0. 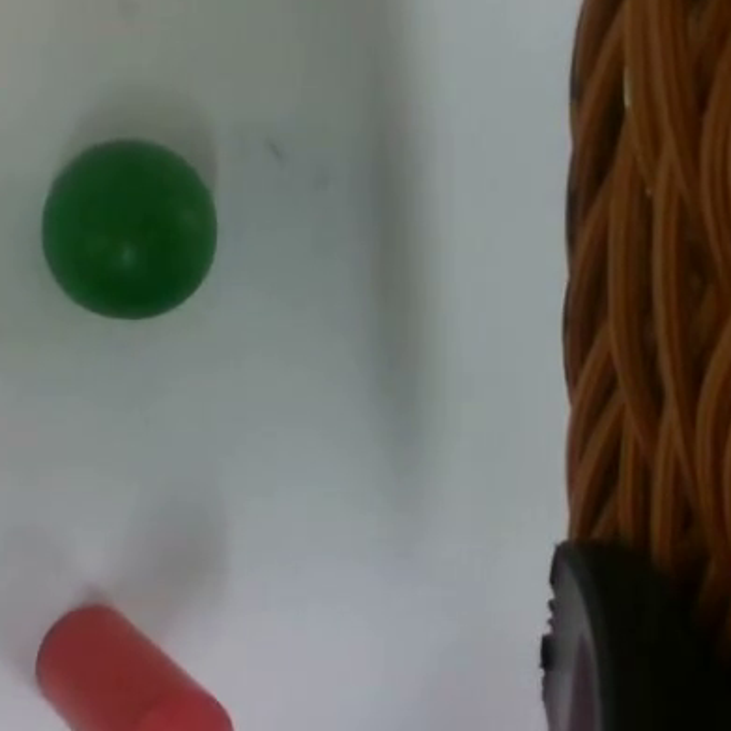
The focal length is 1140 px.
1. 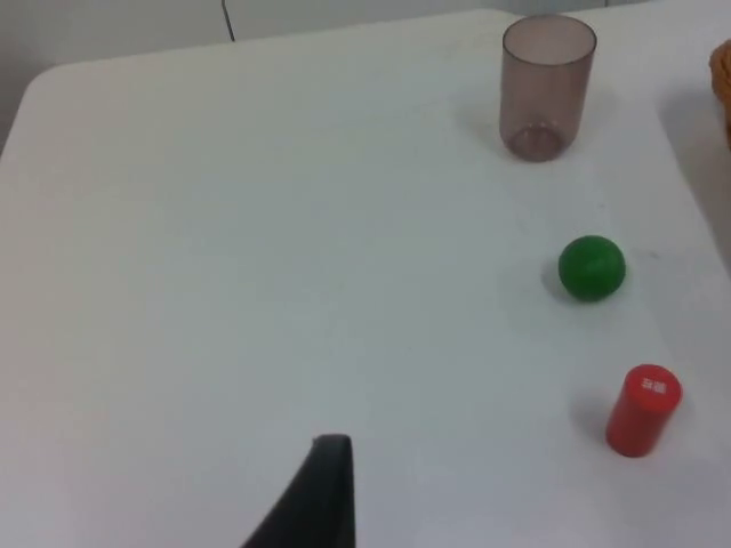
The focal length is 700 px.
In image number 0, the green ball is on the left.
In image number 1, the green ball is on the right.
